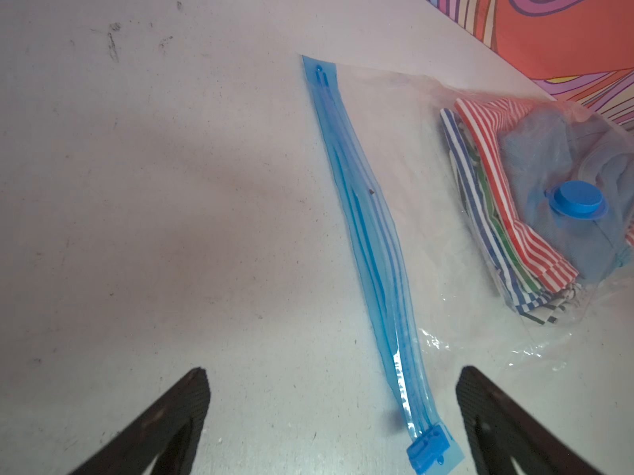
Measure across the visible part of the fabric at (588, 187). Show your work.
Actual span ~ 18.1 cm
Endpoints: (523, 117), (628, 230)
Span in pixels = sqrt((628 - 523)**2 + (230 - 117)**2) = 154 px
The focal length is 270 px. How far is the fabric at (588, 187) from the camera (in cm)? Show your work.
Distance = focal length * actual span / span in pixels = 270 * 18.1 / 154 = 31.7 cm
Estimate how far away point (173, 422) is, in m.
0.078
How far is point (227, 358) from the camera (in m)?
0.149
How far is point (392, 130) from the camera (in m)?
0.248
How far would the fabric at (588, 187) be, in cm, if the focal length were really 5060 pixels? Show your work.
Distance = focal length * actual span / span in pixels = 5060 * 18.1 / 154 = 594.7 cm
